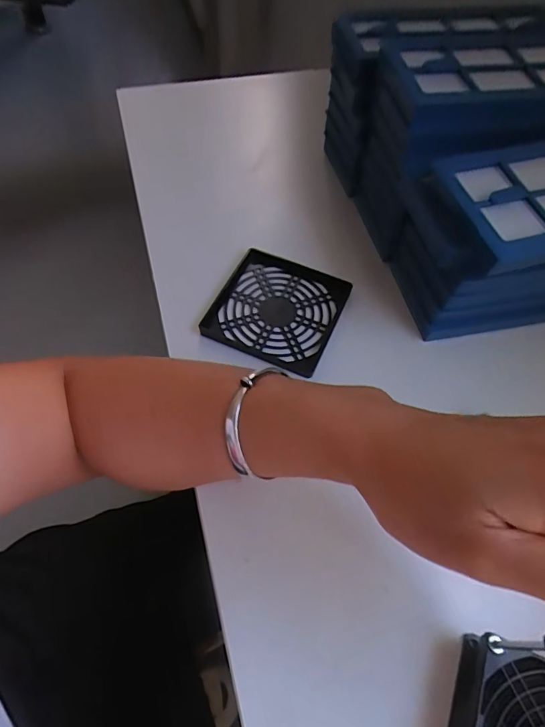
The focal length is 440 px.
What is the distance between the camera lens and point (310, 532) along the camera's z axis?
26.7 cm

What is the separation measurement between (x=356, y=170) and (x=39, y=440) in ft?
1.127

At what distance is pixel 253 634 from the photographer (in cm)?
25.2

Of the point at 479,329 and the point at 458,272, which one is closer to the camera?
the point at 458,272

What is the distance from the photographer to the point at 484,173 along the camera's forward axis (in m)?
0.294

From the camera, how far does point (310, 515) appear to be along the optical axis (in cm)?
26.7

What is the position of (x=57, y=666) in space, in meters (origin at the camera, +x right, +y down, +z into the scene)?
(-0.193, 0.273, 0.399)

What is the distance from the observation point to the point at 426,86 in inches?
12.02

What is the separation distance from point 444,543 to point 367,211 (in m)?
0.339

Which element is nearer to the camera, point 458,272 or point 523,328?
point 458,272

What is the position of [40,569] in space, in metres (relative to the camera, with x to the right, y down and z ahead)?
(-0.228, 0.202, 0.435)

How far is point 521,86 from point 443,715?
15.78 inches

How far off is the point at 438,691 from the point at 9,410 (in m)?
0.285

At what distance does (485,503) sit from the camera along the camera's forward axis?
140 millimetres

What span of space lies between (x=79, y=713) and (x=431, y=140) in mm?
548

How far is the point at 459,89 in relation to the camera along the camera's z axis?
12.11 inches

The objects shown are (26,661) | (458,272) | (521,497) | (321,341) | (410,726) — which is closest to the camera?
(521,497)

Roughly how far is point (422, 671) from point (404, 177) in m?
0.311

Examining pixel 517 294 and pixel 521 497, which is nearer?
pixel 521 497

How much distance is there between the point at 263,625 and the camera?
25.5 centimetres

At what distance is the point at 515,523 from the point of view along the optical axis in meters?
0.138

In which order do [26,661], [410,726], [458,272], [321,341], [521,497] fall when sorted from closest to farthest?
1. [521,497]
2. [410,726]
3. [458,272]
4. [321,341]
5. [26,661]

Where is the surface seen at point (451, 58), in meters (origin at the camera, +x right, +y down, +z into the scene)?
(0.130, -0.221, 0.321)
